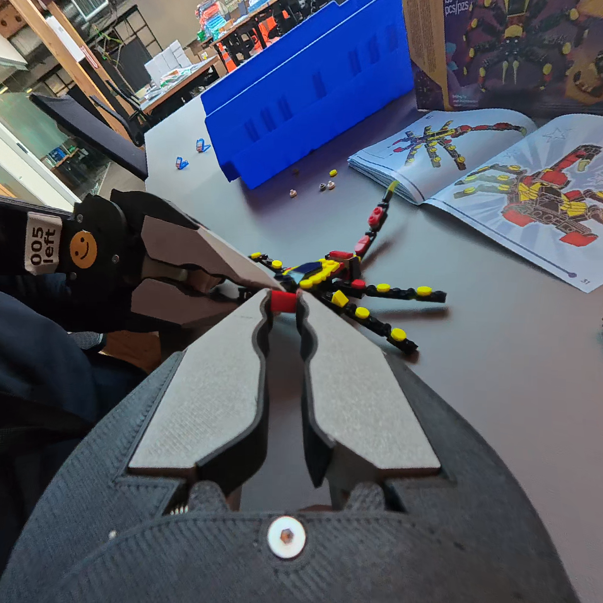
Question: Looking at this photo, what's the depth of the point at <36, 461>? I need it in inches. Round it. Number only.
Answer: 8

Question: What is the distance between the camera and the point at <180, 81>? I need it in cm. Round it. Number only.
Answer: 246

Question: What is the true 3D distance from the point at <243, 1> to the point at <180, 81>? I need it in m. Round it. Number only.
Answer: 4.12

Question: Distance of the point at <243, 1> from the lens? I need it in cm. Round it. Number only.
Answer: 524

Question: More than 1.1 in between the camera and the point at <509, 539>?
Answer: yes

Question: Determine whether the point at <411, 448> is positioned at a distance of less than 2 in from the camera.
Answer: no

